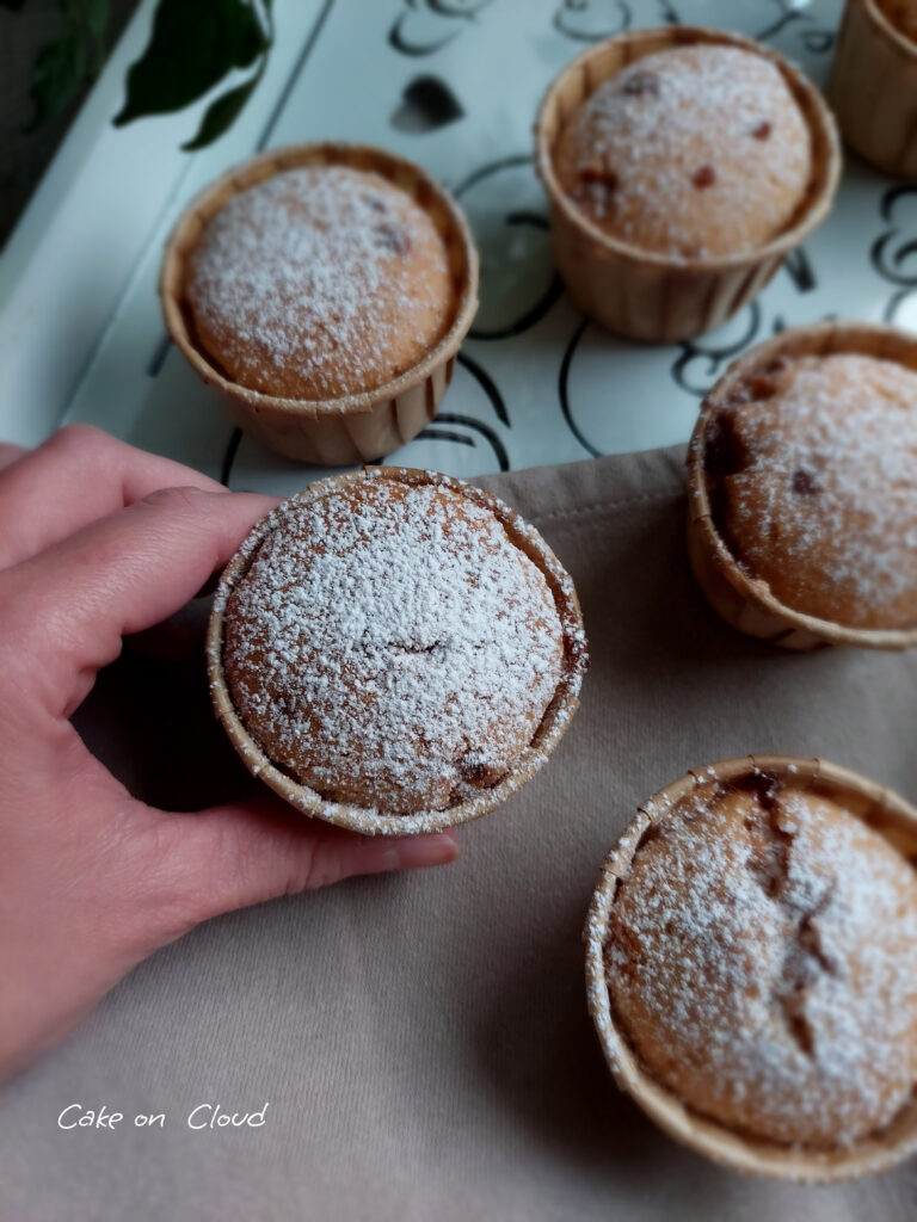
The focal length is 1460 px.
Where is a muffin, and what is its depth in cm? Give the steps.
Position in the image: (397, 650)
Edges: (213, 640), (583, 661)
Size in the image = sqrt((583 - 213)^2 + (661 - 640)^2) = 371 px
Actual size ≈ 6.8 cm
Depth = focal length * actual size / size in the image = 1460 * 6.8 / 371 = 26.8 cm
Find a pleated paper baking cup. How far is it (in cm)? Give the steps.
Position in the image: (522, 760)
Edges: (229, 734), (577, 610)
Size in the image = sqrt((577 - 229)^2 + (734 - 610)^2) = 369 px
Actual size ≈ 6.8 cm
Depth = focal length * actual size / size in the image = 1460 * 6.8 / 369 = 26.9 cm
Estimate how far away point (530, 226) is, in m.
0.359
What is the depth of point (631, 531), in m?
0.314
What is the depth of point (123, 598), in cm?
26.1
